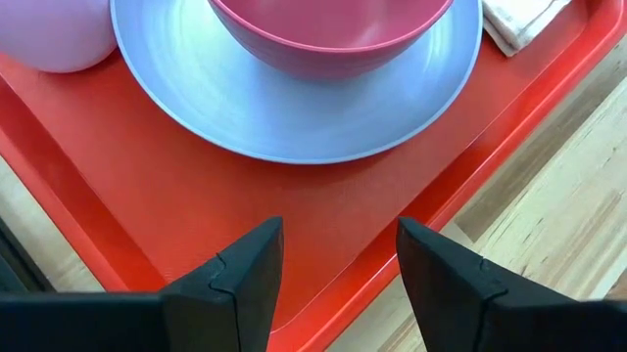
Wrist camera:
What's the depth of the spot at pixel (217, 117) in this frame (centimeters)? Around 20.6 cm.
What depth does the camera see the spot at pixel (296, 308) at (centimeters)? I'd estimate 20.2 cm.
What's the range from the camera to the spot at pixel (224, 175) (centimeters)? The spot at pixel (224, 175) sits about 21.7 cm away.
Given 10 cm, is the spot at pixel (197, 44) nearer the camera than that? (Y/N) N
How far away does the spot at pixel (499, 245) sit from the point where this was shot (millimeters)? Roughly 223 mm.
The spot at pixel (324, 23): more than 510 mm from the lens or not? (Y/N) N
